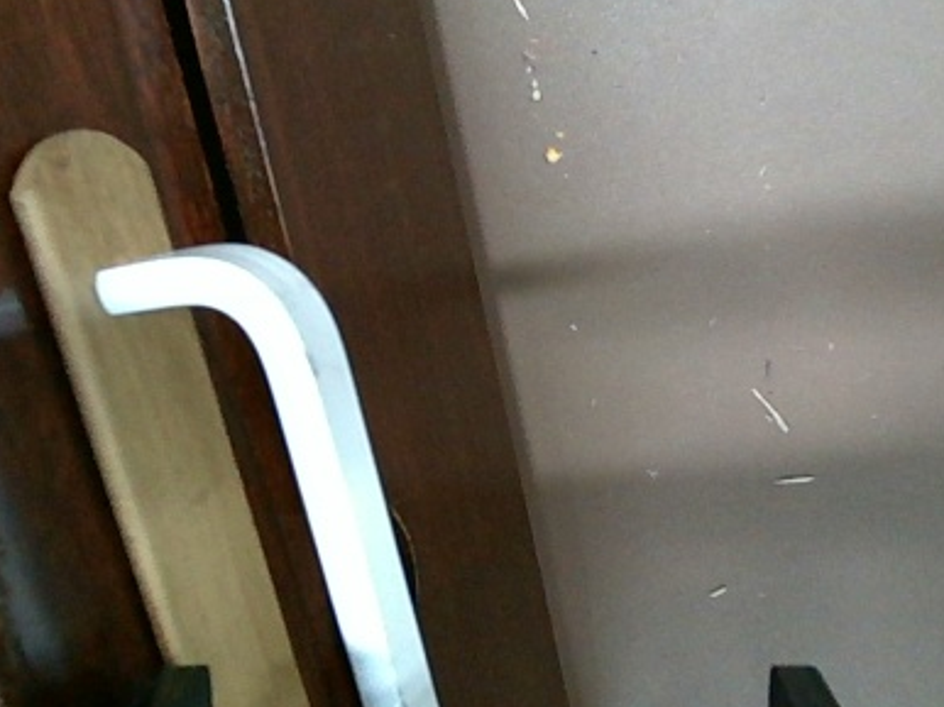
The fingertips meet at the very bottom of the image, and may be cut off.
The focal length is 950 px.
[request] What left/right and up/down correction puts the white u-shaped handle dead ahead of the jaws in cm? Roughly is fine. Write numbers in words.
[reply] Left: three centimetres / up: seven centimetres.
